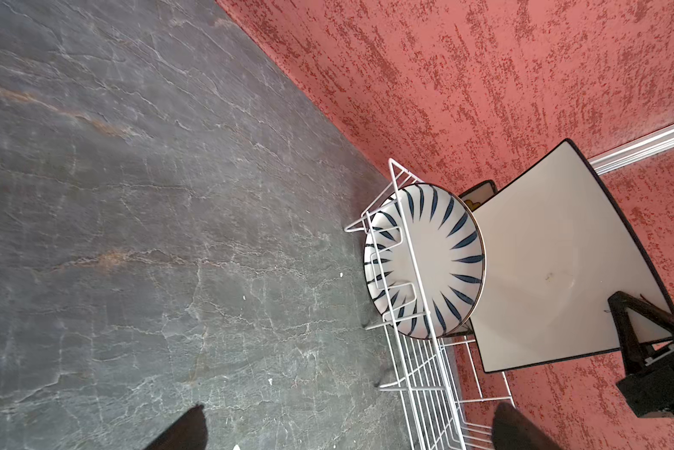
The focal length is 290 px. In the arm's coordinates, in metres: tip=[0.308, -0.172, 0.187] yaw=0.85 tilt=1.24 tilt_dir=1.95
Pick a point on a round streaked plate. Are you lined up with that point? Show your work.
Round streaked plate: at (431, 258)
Going straight down, the gripper lands at: (124, 433)
Gap right in the picture ≈ 0.254 m
Gap up in the picture ≈ 0.193 m
Picture right, in the arm's axes = (cos(yaw), sin(yaw)) = (cos(0.85), sin(0.85)) = (0.660, 0.751)
Picture up, in the arm's axes = (-sin(yaw), cos(yaw)) = (-0.751, 0.660)
Move = gap right × picture right + gap up × picture up = 0.254 × (0.660, 0.751) + 0.193 × (-0.751, 0.660) = (0.023, 0.318) m
Goal = tip + move = (0.308, -0.172) + (0.023, 0.318) = (0.331, 0.146) m
Length of the move = √(0.023² + 0.318²) = 0.319 m
Lined up (within 0.02 m)? 0.319 ≥ 0.02, so no
